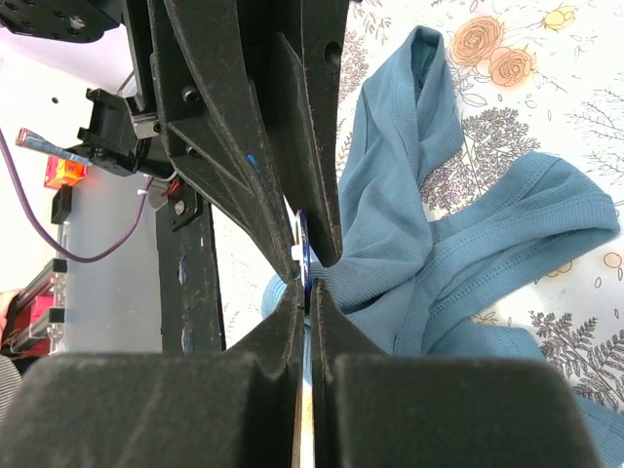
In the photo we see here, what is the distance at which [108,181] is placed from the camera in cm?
74.1

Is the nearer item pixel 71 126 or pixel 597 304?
pixel 597 304

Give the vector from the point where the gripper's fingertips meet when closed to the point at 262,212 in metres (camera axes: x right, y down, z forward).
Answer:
(-0.017, -0.029, -0.004)

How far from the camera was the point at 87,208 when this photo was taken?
31.42 inches

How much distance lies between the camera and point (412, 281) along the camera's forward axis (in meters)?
0.254

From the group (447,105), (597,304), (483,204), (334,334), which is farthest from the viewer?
(447,105)

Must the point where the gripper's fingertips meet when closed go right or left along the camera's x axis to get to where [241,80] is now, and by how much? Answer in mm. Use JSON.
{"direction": "left", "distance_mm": 21}

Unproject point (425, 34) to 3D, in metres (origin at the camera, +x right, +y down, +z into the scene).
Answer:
(0.084, -0.152, 0.283)

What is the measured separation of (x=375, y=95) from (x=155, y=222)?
15.86 inches

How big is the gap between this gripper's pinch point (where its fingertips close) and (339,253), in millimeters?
19

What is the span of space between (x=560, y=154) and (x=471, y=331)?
125 millimetres

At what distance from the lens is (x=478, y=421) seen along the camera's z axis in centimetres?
3.0

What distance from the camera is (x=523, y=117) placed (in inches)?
10.15

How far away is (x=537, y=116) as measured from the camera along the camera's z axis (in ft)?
0.827

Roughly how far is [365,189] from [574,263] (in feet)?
0.487

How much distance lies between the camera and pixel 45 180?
0.889m

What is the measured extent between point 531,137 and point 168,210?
46.7 cm

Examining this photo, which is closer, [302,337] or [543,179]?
[302,337]

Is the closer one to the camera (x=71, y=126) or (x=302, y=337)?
(x=302, y=337)

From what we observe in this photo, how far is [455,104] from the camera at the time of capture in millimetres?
291

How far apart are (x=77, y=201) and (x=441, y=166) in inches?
32.98

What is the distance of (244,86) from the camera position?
12.4 centimetres

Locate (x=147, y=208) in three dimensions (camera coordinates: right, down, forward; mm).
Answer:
(-262, -48, 606)

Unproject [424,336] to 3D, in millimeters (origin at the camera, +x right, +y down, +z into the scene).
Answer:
(75, 66, 256)

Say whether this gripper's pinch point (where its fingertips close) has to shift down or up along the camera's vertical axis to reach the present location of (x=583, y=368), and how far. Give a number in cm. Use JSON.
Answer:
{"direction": "down", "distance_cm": 5.4}

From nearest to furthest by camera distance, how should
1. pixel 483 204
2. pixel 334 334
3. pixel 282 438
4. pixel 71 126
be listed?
pixel 282 438 → pixel 334 334 → pixel 483 204 → pixel 71 126

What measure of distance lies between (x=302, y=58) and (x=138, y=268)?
542mm
